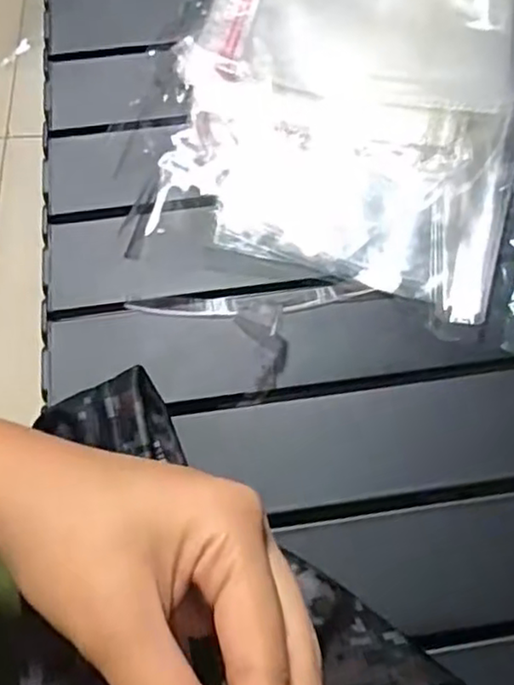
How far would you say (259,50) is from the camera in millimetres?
381

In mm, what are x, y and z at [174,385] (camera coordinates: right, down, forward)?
(-40, 21, 328)

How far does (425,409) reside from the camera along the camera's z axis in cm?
32.4

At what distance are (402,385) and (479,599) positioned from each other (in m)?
0.10

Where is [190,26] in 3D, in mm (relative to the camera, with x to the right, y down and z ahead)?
(-41, -193, 396)

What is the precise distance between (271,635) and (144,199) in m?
0.26

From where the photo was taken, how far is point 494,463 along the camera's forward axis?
12.36 inches

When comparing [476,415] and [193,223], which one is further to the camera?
[193,223]

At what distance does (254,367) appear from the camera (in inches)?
12.97

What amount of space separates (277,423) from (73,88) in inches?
9.54

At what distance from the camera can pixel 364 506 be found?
0.31 metres

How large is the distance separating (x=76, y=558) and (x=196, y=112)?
274 mm

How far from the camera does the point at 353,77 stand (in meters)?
0.38

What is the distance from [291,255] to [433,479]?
0.14m

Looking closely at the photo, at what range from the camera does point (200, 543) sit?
0.598 ft

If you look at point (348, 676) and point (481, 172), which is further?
point (481, 172)

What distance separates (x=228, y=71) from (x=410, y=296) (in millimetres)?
169

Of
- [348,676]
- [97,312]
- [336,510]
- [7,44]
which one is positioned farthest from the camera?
[7,44]

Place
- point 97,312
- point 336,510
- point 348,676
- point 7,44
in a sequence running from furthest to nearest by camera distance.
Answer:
point 7,44 → point 97,312 → point 336,510 → point 348,676

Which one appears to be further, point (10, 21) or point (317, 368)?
point (10, 21)

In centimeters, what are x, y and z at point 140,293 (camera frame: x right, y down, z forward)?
(-6.1, -2.6, 34.9)

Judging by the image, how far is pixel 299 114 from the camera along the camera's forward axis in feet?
1.23

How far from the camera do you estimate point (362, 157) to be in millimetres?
369
